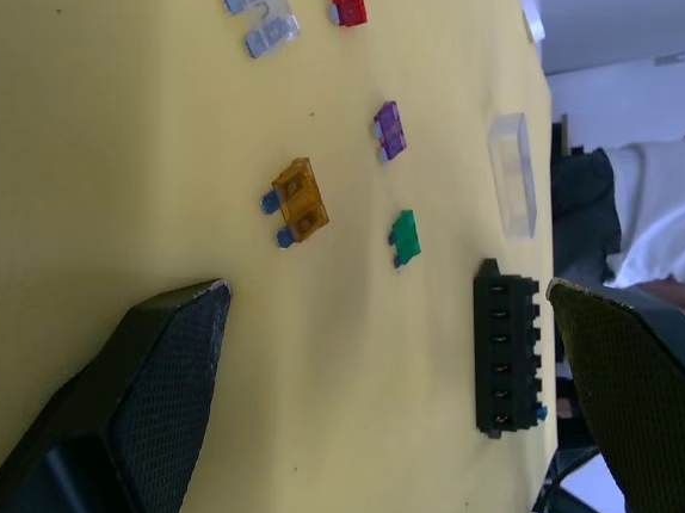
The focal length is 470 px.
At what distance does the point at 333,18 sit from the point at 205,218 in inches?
3.12

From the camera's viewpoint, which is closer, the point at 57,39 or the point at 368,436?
the point at 57,39

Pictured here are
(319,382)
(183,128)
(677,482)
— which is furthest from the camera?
(319,382)

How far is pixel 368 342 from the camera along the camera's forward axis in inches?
5.91

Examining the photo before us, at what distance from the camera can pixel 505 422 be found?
268 mm

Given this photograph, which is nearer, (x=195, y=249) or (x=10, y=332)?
(x=10, y=332)

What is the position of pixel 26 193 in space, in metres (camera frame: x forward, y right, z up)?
(0.067, -0.045, 0.009)

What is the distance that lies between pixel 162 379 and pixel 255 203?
50 mm

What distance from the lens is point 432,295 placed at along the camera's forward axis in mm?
208

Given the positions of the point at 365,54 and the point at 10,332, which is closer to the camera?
the point at 10,332

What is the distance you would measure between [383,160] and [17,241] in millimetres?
121

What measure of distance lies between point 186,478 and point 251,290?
0.134 feet

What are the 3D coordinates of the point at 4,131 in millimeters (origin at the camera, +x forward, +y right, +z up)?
(64, -47, 17)

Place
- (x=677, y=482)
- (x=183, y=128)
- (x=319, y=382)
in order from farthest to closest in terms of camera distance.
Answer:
(x=319, y=382), (x=183, y=128), (x=677, y=482)

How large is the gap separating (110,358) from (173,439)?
1.6 cm

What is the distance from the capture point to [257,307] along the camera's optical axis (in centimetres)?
10.5

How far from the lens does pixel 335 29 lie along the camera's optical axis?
14.0 cm

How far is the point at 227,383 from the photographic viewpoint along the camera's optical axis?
0.315 ft

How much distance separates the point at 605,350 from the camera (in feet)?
0.260

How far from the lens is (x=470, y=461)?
254 mm

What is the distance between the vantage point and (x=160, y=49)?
0.086 m

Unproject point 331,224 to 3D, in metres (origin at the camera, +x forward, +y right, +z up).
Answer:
(0.133, -0.003, 0.009)
